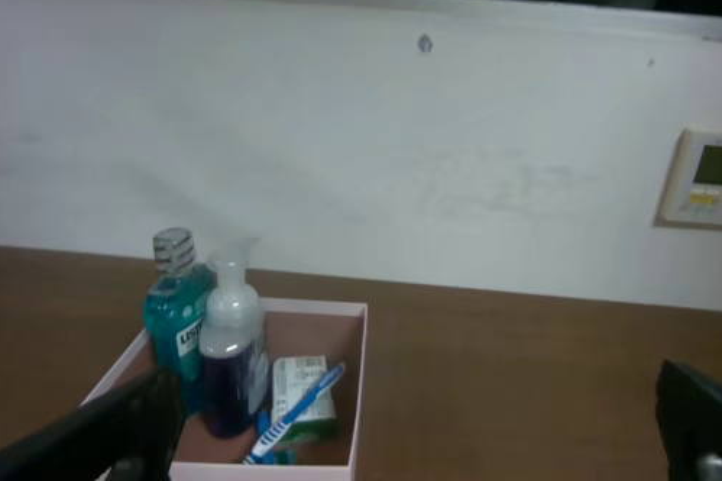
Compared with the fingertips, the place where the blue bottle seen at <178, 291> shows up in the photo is higher.
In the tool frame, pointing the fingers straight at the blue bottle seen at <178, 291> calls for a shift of 19.2 cm left and 14.5 cm down.
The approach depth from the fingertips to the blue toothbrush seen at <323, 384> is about 26.1 cm.
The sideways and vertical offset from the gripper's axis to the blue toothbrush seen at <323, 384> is 8.1 cm left and 25.1 cm down.
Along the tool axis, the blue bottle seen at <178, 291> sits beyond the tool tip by 25.5 cm.
